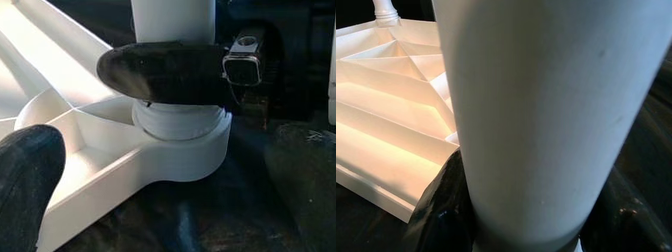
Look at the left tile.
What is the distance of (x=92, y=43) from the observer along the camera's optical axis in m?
0.24

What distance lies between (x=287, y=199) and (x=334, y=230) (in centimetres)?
1.9

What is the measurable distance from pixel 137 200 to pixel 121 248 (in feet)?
0.08

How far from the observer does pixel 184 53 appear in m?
0.13

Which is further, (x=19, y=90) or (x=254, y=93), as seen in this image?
(x=19, y=90)

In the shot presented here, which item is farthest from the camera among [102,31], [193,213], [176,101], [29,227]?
[102,31]

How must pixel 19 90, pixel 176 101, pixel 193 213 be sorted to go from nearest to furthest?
pixel 176 101, pixel 193 213, pixel 19 90

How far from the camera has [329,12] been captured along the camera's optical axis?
4.22 inches

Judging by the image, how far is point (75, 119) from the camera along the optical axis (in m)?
0.18

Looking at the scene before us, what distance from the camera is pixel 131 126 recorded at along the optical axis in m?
0.17

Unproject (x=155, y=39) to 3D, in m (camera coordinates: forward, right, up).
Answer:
(0.142, -0.006, 0.035)

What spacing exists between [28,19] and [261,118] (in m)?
0.27

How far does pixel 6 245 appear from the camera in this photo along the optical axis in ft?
0.21

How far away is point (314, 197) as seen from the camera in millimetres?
82

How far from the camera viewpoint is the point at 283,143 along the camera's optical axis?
0.09 m

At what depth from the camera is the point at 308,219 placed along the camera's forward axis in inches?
3.29

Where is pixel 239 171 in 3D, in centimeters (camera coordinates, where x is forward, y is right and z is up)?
(19.0, 3.6, -2.4)

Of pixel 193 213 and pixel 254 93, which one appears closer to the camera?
pixel 254 93

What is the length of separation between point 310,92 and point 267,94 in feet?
0.06

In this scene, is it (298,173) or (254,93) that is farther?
(254,93)

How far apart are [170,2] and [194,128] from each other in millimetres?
59

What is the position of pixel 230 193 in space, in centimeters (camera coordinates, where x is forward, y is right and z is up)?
(18.3, 3.1, -3.3)

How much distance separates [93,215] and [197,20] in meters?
0.10
